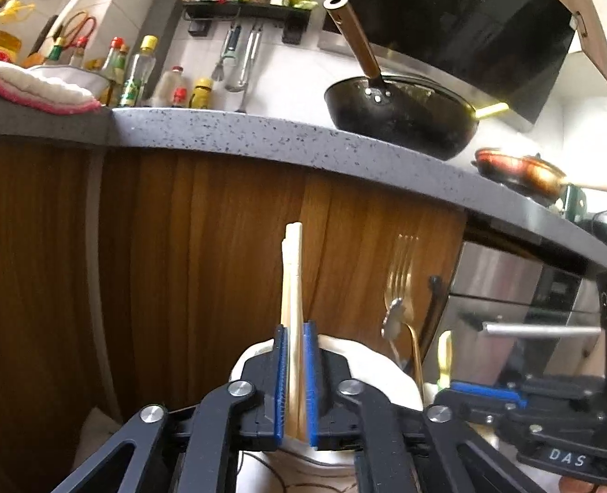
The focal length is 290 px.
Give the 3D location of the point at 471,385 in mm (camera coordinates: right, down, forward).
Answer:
(109, 88, 145)

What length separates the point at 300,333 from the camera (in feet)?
0.398

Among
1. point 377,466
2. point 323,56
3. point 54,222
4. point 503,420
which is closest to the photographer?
point 377,466

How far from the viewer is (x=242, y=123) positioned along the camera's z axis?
26.0 centimetres

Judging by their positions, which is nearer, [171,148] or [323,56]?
[171,148]

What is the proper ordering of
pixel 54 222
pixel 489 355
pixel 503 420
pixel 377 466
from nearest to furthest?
pixel 377 466
pixel 503 420
pixel 54 222
pixel 489 355

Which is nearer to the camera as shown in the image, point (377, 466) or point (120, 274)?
point (377, 466)

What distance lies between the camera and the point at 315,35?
2.479 feet

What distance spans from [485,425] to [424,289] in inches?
9.77

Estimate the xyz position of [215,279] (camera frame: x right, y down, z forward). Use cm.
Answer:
(-10.4, 3.8, 32.3)

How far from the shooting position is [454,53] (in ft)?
2.314

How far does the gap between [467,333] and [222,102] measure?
2.825 ft

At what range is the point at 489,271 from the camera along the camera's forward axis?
35.6cm

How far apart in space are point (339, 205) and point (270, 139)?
106mm

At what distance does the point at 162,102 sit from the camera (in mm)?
641

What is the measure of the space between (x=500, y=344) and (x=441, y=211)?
10.93 inches

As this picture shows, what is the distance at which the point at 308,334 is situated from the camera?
112 mm

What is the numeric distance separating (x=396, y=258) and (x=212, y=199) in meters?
0.226

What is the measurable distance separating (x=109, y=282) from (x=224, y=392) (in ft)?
1.086

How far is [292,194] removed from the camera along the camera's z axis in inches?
12.17

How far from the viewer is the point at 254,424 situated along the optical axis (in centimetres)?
6.5

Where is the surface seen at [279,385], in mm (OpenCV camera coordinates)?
(-8, 43, 82)

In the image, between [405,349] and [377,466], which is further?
[405,349]
